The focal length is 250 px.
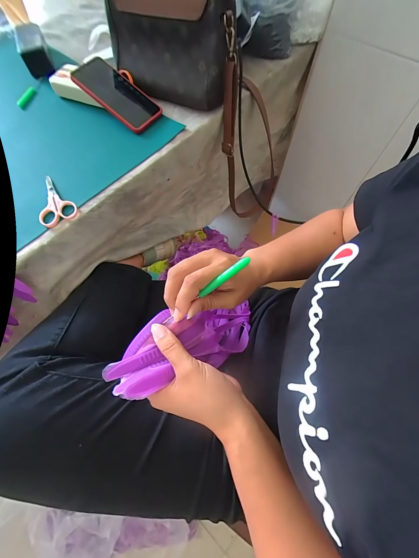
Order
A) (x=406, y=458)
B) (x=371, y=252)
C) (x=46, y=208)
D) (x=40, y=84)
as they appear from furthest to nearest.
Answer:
(x=40, y=84)
(x=46, y=208)
(x=371, y=252)
(x=406, y=458)

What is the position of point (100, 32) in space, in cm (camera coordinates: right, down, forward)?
(-28.1, -63.6, 64.5)

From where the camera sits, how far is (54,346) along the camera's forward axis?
1.091 feet

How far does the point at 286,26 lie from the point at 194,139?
336mm

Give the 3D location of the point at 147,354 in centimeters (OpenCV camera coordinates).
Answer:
(-6.5, 7.9, 26.0)

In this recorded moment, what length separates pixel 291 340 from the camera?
249mm

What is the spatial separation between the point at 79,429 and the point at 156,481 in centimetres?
11.9

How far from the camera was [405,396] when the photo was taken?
0.153 meters

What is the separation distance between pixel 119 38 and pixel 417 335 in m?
0.651

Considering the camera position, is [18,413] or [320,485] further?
[18,413]

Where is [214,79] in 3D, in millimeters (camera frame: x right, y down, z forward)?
(8, -354, 450)

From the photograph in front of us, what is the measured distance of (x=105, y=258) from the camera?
490 mm

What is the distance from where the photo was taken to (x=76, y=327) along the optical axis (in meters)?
0.362

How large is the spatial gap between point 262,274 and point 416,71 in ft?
1.859

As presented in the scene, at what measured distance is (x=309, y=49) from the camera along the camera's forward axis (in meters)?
0.606

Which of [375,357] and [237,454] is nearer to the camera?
[375,357]

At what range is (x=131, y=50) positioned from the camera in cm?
47.7

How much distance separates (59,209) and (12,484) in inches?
14.11

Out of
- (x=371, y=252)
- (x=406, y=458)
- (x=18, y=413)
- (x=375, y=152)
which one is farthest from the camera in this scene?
(x=375, y=152)

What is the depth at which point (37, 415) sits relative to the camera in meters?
0.272

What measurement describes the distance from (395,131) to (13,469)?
94.9cm

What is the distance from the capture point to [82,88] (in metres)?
0.466

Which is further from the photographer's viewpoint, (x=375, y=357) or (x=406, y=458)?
(x=375, y=357)
